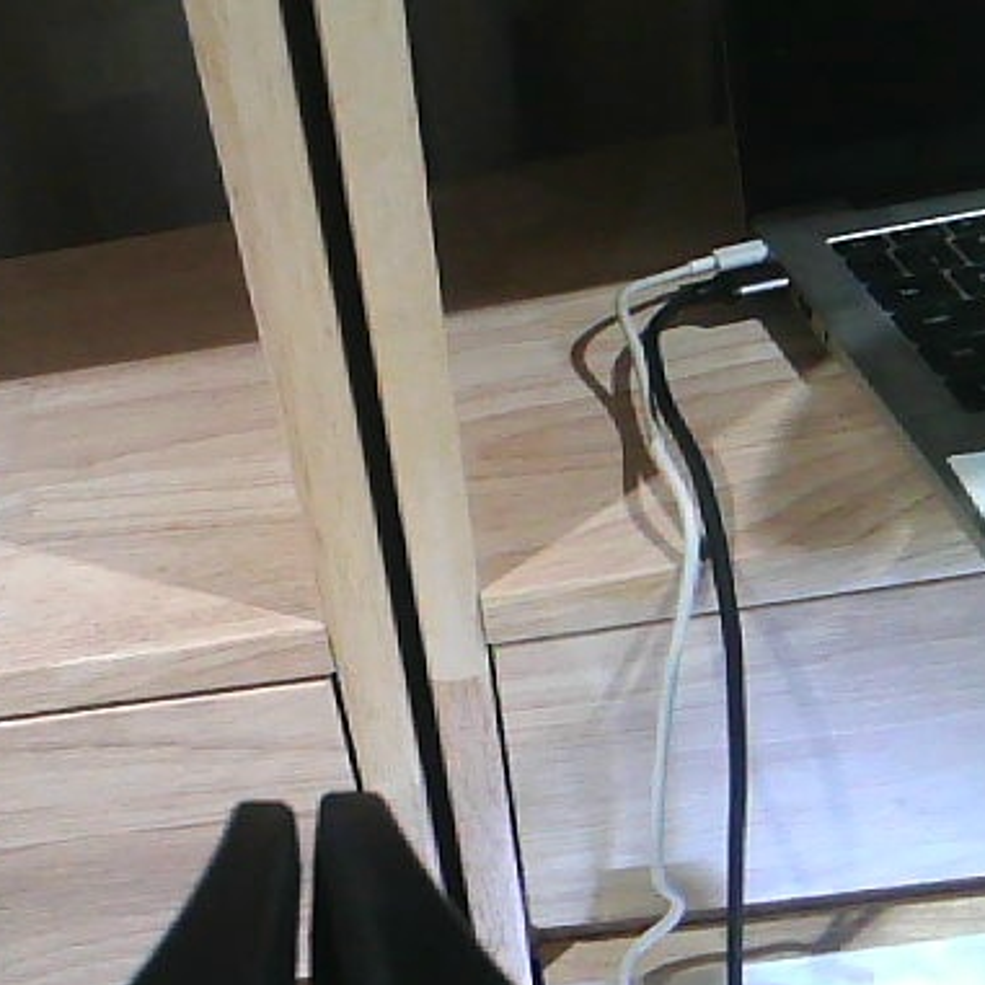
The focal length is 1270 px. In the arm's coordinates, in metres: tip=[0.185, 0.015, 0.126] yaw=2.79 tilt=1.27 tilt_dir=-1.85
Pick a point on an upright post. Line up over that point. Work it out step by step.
Upright post: pixel (412, 389)
Going straight down, the gripper lands: below the picture
Gap right in the picture ≈ 0.014 m
Gap up in the picture ≈ 0.189 m
Picture right, in the arm's axes = (cos(yaw), sin(yaw)) = (cos(2.79), sin(2.79)) = (-0.939, 0.344)
Picture up, in the arm's axes = (-sin(yaw), cos(yaw)) = (-0.344, -0.939)
Move = gap right · picture right + gap up · picture up = 0.014 · (-0.939, 0.344) + 0.189 · (-0.344, -0.939) = (-0.078, -0.173) m
Target = tip + move = (0.185, 0.015) + (-0.078, -0.173) = (0.107, -0.158) m
Length of the move = √((-0.078)² + (-0.173)²) = 0.190 m
Lined up before moving (within 0.02 m)? 0.190 ≥ 0.02, so no
